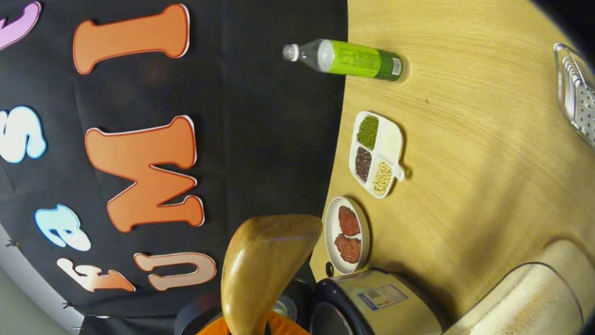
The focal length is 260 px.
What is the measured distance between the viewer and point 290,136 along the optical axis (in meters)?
0.679

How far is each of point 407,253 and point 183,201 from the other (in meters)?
0.608

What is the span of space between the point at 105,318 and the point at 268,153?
1.503m

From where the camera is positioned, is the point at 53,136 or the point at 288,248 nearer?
the point at 288,248

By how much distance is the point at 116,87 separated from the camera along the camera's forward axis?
0.468 metres

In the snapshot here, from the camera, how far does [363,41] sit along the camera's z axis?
48.2 centimetres

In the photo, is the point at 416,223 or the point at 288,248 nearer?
the point at 288,248

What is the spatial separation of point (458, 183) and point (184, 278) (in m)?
1.008

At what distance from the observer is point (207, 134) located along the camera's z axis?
607 mm

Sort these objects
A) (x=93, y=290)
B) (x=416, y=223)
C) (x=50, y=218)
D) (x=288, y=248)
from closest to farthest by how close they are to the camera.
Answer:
(x=288, y=248) < (x=416, y=223) < (x=50, y=218) < (x=93, y=290)

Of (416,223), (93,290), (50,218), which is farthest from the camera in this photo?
(93,290)

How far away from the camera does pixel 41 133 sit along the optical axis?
1.389 feet

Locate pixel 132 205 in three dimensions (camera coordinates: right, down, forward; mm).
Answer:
(-488, 117, 622)

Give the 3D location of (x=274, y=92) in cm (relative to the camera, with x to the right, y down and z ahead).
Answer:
(-5.1, -21.5, 60.5)

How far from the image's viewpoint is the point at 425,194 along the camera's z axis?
37.9cm

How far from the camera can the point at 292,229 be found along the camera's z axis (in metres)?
0.092

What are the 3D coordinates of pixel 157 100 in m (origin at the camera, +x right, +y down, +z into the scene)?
(-0.327, -0.196, 0.522)

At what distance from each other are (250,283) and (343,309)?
10.76 inches

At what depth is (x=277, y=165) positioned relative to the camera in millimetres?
714

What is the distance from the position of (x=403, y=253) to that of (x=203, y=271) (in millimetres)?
781

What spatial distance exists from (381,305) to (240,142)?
536 mm

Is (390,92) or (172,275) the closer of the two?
(390,92)

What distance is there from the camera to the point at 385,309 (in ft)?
0.836
